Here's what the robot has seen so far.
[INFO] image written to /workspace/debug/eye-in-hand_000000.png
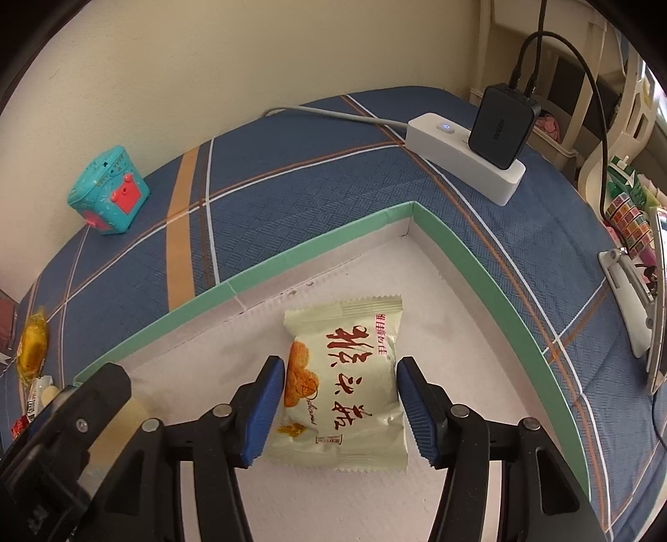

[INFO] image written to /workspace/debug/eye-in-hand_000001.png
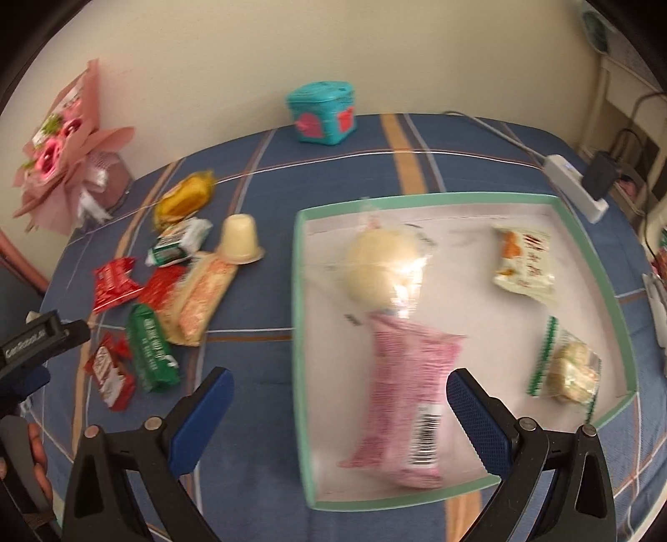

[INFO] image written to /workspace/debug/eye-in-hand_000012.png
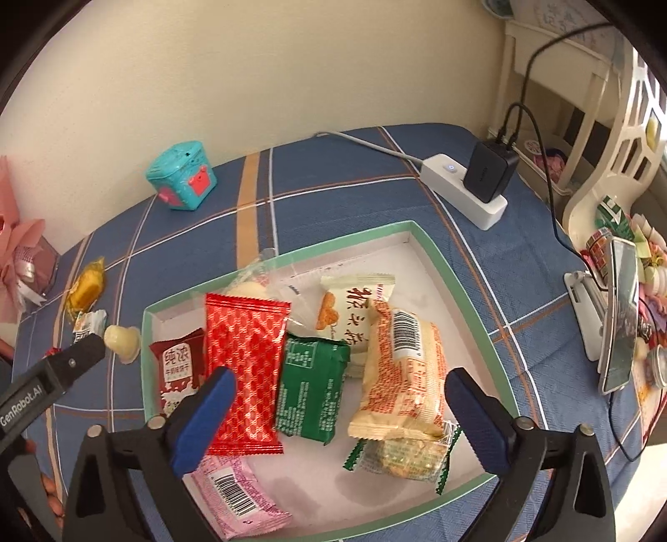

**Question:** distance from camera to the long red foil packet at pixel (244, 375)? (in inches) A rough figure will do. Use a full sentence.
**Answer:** In this image, the depth of the long red foil packet at pixel (244, 375) is roughly 6 inches.

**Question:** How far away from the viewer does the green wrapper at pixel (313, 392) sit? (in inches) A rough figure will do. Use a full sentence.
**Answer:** The distance from the camera to the green wrapper at pixel (313, 392) comes out to 6 inches.

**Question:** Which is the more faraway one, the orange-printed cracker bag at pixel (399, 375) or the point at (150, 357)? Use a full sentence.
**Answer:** Between the point at (150, 357) and the orange-printed cracker bag at pixel (399, 375), the one that lies farther from the camera is the point at (150, 357).

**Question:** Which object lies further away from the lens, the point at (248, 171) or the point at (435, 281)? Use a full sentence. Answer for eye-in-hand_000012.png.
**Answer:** Of the point at (248, 171) and the point at (435, 281), the one sitting further away is the point at (248, 171).

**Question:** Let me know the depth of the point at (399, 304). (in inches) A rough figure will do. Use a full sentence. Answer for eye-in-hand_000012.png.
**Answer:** In camera coordinates, the point at (399, 304) has a depth of 9 inches.

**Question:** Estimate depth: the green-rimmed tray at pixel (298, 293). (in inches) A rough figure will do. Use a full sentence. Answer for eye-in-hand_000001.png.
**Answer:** From the lens, the green-rimmed tray at pixel (298, 293) is about 7 inches away.

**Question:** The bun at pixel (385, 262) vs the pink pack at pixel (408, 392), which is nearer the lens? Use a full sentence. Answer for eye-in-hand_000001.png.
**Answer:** Measured from the camera, the closer of the bun at pixel (385, 262) and the pink pack at pixel (408, 392) is the pink pack.

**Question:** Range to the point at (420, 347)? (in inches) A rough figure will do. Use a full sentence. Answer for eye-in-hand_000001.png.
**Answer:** The z-distance from the camera to the point at (420, 347) is 5 inches.

